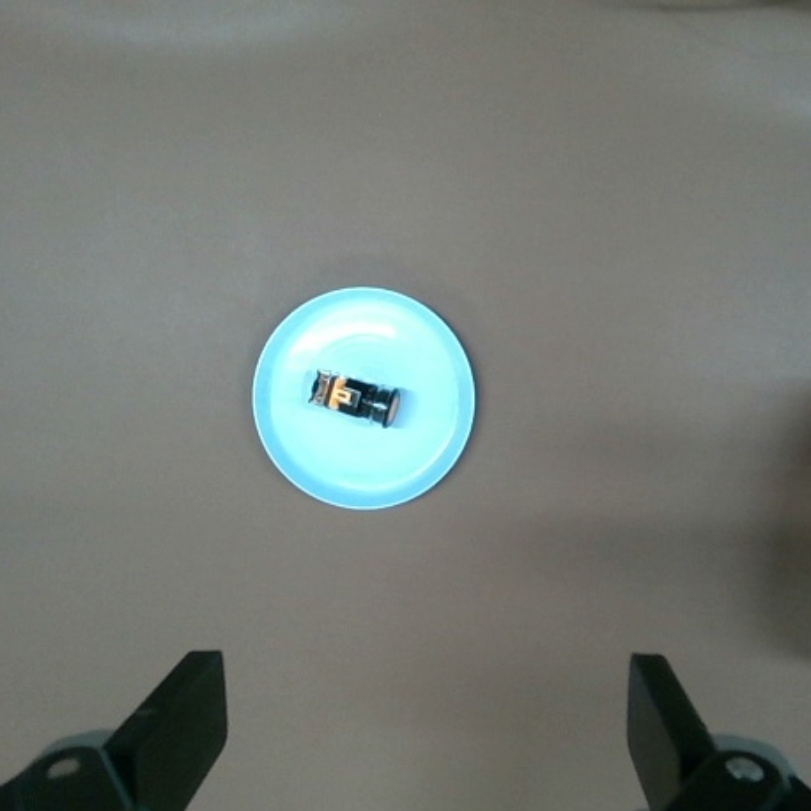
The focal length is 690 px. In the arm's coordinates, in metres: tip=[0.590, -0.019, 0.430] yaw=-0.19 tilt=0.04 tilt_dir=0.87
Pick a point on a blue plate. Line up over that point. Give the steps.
Blue plate: at (379, 337)
Where the gripper would land: (449, 476)
Offset right in the picture ≈ -0.057 m
Offset up in the picture ≈ 0.120 m
Picture right, in the arm's axes = (cos(yaw), sin(yaw)) = (cos(-0.19), sin(-0.19)) = (0.982, -0.189)
Picture up, in the arm's axes = (-sin(yaw), cos(yaw)) = (0.189, 0.982)
Move = offset right × picture right + offset up × picture up = -0.057 × (0.982, -0.189) + 0.120 × (0.189, 0.982) = (-0.033, 0.129) m
Goal = tip + move = (0.590, -0.019) + (-0.033, 0.129) = (0.557, 0.110) m
Length of the move = √((-0.033)² + 0.129²) = 0.133 m
Lined up to begin with (within 0.02 m)? 0.133 ≥ 0.02, so no
